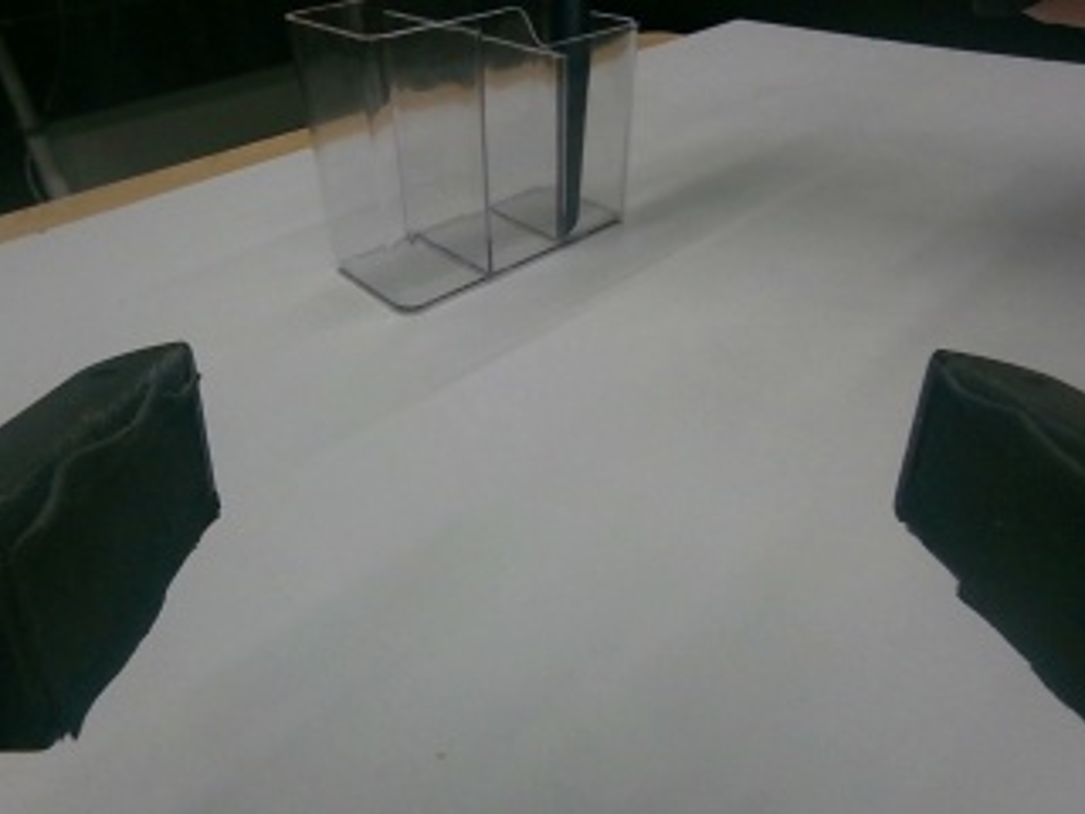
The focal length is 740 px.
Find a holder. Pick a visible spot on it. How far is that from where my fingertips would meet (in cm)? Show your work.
Where the fingertips would meet: pixel (567, 420), depth ~ 11.2 cm
Holder: pixel (469, 117), depth ~ 26.6 cm
Forward = object depth - fingertip depth = 26.6 - 11.2 = 15.4 cm
Right of the fingertips ~ -2.2 cm
Down from the fingertips ~ -10.7 cm
Straight-line distance = sqrt(forward**2 + right**2 + down**2) = sqrt(15.4**2 + (-2.2)**2 + (-10.7)**2) = 18.9 cm
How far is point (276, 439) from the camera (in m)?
0.238
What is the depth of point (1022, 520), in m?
0.069
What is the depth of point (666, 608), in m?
0.181
